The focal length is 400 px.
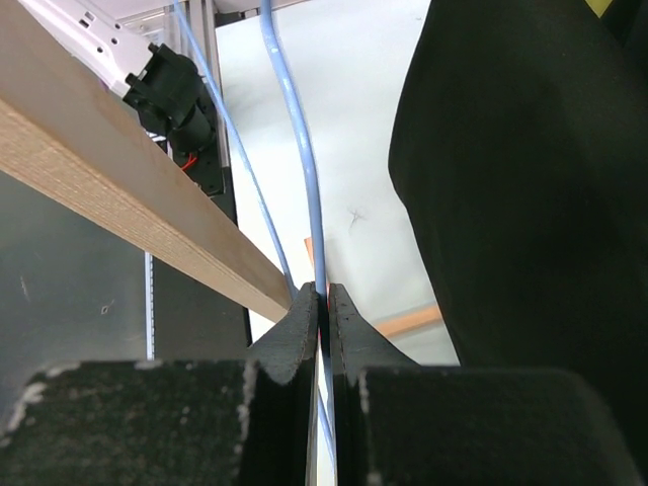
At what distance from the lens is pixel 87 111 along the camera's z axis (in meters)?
0.074

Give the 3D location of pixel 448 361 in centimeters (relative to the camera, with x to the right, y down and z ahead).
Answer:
(13.0, 12.7, 43.1)

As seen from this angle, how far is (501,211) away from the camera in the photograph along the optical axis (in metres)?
0.206

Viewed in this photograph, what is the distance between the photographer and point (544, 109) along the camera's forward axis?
16.5 centimetres

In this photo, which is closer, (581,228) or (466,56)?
(581,228)

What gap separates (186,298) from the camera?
0.502m

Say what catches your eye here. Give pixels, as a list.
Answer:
- hanger (304,152)

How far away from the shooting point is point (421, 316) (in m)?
0.404

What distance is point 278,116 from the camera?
58.3cm

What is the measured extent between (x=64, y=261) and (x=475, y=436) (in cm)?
64.2

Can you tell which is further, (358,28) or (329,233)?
(358,28)

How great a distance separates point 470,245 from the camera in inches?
9.85

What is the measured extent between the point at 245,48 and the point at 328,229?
0.358 meters

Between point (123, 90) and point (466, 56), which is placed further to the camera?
point (123, 90)

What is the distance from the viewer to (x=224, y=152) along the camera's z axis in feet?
1.880

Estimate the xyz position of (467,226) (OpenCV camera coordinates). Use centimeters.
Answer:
(8.7, -1.2, 24.8)

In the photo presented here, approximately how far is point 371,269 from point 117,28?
39.3cm

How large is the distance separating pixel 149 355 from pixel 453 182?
1.368ft
